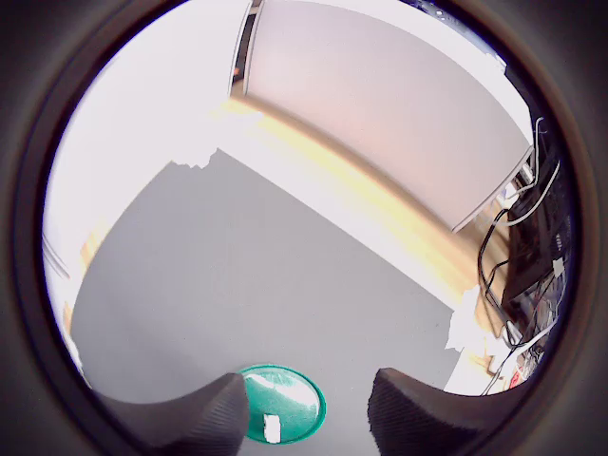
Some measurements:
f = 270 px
Q: Find the distance between the green lid at (297, 395) and point (107, 273). Use cm. Number only.
A: 21.3
Q: Give me the depth of the green lid at (297, 395). Use cm. Number only.
A: 17.5
Q: Please determine how far apart point (424, 131) and point (264, 318) are. Use cm. Number only.
A: 22.5
Q: Along the viewing direction, how far away is point (328, 193), in cm? Number only.
A: 26.9
Q: Estimate, in the real 3D scene, the distance from point (452, 127) to point (380, 118). Use cm. Number only.
A: 8.2
Q: how far is it point (204, 272) to point (328, 193)
Use cm. Number only.
A: 14.2
